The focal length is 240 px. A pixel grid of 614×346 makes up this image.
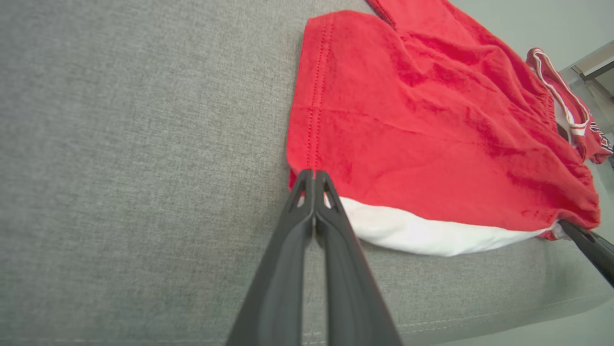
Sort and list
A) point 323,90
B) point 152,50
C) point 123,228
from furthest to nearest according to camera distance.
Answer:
point 323,90
point 152,50
point 123,228

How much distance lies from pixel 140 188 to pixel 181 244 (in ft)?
0.098

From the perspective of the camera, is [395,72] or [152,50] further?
[395,72]

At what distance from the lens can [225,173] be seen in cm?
11.5

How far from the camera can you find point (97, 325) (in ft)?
0.281

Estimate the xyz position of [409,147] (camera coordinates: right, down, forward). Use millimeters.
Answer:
(75, -13, 172)

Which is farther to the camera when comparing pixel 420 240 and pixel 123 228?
pixel 420 240

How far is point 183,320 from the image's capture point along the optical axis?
3.84 inches

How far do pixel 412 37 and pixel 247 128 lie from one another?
0.176 m

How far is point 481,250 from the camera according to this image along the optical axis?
0.180 meters

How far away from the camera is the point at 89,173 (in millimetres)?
93

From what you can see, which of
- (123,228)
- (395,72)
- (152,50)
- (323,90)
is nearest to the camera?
(123,228)

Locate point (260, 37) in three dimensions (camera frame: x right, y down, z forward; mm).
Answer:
(-29, -80, 146)

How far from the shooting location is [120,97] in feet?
0.339

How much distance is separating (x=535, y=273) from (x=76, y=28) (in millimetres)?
381

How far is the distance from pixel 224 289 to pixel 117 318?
0.138ft

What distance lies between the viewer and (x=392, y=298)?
142 mm

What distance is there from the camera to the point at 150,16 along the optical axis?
12.0cm

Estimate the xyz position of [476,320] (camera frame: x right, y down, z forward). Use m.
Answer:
(0.131, 0.121, 0.175)

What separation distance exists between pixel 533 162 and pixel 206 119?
0.272 m

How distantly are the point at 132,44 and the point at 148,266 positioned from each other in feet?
0.343

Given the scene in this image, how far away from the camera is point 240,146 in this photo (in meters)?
0.121

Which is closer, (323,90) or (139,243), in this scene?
(139,243)
